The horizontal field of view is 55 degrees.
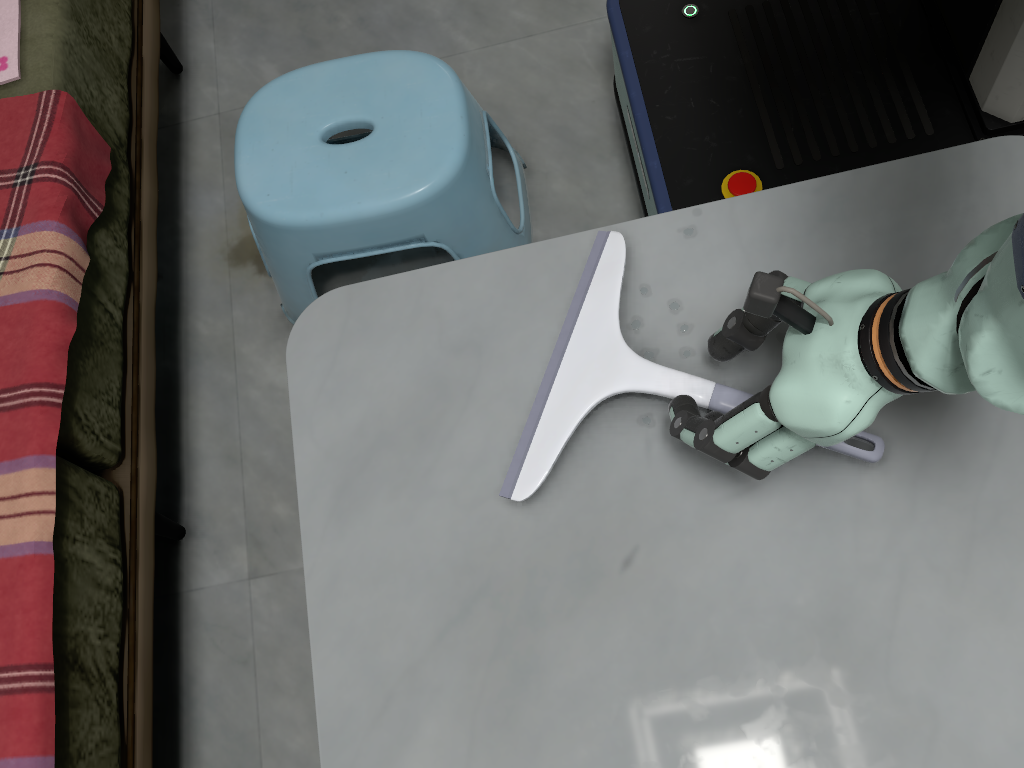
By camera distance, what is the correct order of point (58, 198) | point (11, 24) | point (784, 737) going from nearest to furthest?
point (784, 737), point (58, 198), point (11, 24)

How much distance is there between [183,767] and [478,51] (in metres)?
1.171

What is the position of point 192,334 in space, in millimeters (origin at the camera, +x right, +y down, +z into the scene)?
(-498, -77, 1529)

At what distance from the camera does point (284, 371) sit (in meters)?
1.481

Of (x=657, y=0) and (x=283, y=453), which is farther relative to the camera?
(x=283, y=453)

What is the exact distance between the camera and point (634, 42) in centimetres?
126.6

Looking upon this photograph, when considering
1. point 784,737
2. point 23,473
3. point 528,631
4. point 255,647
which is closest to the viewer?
point 784,737

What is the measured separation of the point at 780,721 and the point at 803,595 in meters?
0.092

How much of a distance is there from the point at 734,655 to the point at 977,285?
1.172ft

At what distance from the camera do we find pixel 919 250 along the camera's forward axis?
2.661ft

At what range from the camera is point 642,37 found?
126.6 centimetres

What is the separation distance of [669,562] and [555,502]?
0.101m

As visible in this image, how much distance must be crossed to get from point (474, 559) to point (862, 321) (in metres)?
0.365

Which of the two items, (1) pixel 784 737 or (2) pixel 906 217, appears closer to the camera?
(1) pixel 784 737

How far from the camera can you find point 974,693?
69.3 cm

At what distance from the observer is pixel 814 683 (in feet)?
2.336

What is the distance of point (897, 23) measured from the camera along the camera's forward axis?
121.1 cm

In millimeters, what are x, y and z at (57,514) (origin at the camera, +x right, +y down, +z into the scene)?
(-471, 135, 1016)

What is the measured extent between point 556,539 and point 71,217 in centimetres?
71.0

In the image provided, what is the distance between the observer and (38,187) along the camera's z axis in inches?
43.70

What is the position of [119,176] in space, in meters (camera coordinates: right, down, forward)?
(-0.513, -0.271, 1.282)

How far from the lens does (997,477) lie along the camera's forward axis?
740mm

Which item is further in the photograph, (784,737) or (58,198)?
(58,198)
